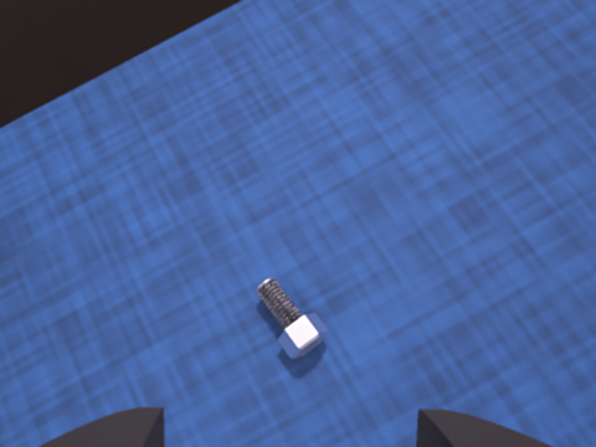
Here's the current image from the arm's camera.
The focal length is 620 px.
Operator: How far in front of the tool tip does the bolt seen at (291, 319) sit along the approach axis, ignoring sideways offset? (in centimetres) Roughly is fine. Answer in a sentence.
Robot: The approach depth from the fingertips to the bolt seen at (291, 319) is about 12 centimetres.
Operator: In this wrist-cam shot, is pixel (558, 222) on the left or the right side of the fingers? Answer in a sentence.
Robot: To reach pixel (558, 222), the hand has to go right.
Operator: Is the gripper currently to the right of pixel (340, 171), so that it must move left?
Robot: No.
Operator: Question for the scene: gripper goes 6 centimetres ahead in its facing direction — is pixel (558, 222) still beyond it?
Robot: Yes.
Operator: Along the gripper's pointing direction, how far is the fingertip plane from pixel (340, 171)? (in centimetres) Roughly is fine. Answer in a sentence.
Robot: The approach depth from the fingertips to pixel (340, 171) is about 17 centimetres.
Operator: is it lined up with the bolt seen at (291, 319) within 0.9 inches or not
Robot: Yes.
